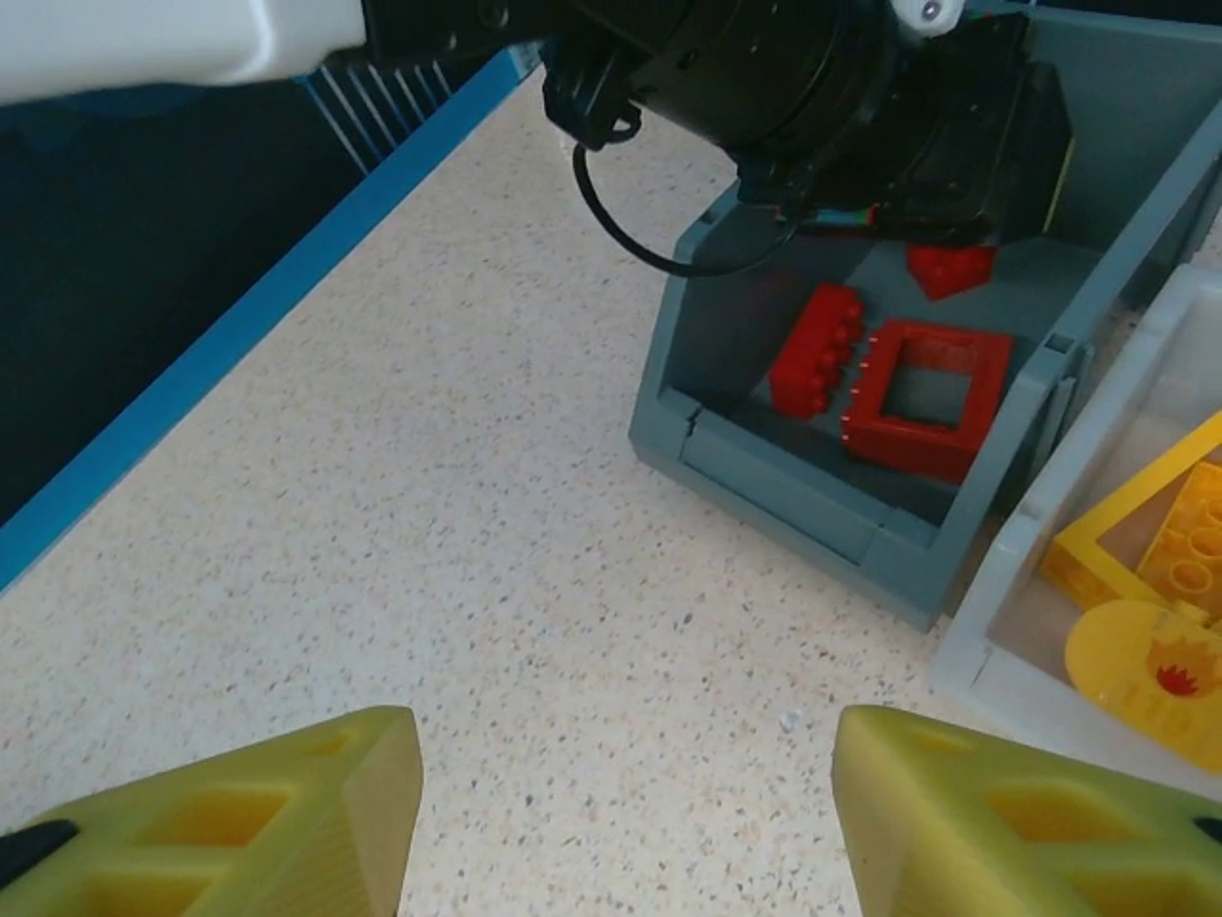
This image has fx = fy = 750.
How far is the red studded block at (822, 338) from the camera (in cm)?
37.8
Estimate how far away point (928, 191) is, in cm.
23.6
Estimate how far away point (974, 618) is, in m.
0.26
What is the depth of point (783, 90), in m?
0.19
